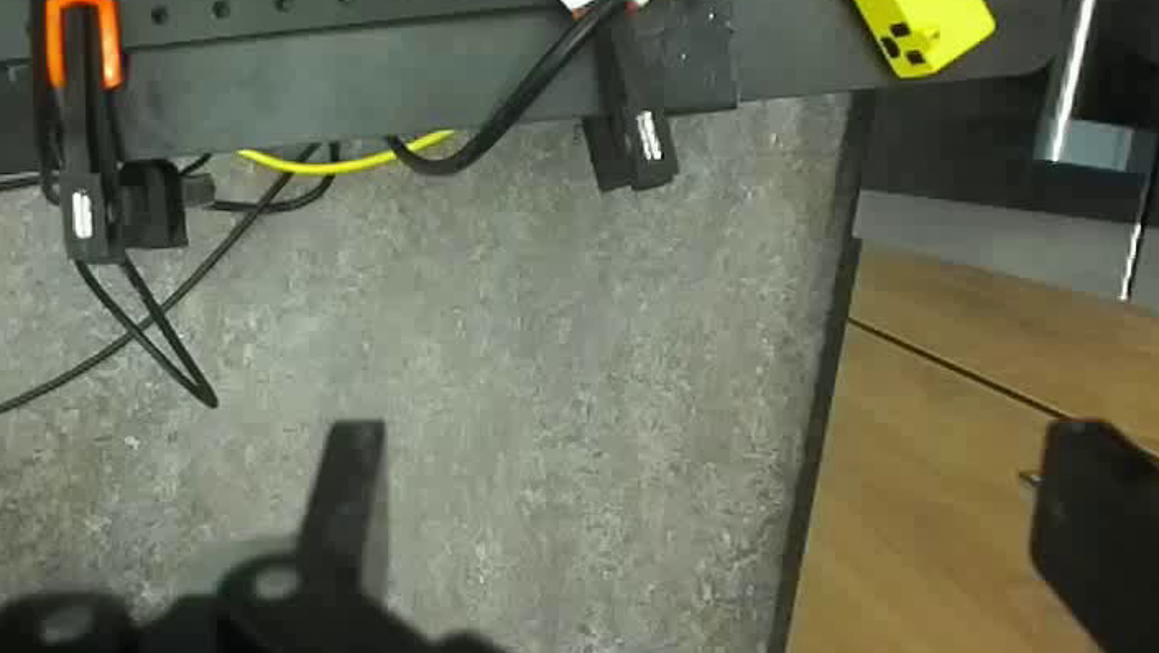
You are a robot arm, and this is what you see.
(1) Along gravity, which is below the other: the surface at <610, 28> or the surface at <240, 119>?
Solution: The surface at <240, 119>
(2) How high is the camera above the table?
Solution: 51.8 cm
